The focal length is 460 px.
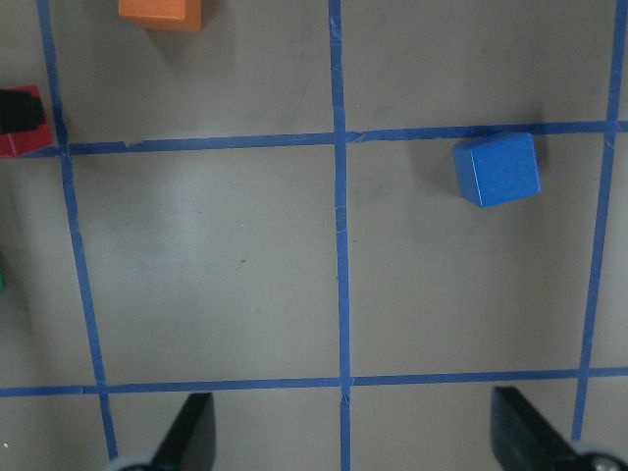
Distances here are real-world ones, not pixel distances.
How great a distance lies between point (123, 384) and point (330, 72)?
0.36m

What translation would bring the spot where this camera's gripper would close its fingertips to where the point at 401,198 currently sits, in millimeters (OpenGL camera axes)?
(66, 91, -252)

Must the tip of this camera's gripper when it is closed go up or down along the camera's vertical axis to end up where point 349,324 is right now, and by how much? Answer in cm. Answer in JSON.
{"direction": "down", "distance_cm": 2.8}

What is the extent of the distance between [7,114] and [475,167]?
35.1cm

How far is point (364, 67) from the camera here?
386mm

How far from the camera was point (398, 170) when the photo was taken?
0.41 meters

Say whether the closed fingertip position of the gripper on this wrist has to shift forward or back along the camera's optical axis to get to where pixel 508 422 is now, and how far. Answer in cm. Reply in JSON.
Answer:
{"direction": "back", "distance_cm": 2.9}

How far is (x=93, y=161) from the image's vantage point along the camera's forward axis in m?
0.41

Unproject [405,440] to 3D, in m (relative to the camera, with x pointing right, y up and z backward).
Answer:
(0.092, -0.211, -0.470)

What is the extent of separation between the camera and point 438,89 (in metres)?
0.39

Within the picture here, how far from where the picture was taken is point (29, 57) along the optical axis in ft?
1.27

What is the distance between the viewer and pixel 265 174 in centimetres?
40.8

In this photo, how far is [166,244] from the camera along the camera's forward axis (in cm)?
42.4

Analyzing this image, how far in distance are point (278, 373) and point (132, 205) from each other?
0.21 m

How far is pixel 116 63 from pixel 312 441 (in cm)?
40.4

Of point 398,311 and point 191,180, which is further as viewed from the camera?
point 398,311

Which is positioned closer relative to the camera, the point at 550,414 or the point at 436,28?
the point at 436,28

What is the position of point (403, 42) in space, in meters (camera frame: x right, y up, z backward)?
(0.073, 0.161, -0.381)

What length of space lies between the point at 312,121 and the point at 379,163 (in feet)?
0.23

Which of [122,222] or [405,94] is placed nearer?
[405,94]

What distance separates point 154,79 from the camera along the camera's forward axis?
15.36 inches

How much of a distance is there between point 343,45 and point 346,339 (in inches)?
10.52

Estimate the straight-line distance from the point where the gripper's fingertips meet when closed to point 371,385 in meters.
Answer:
0.31

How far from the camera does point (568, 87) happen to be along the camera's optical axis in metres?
0.39

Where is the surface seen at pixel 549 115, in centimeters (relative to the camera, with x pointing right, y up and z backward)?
(20.2, 10.4, -39.4)
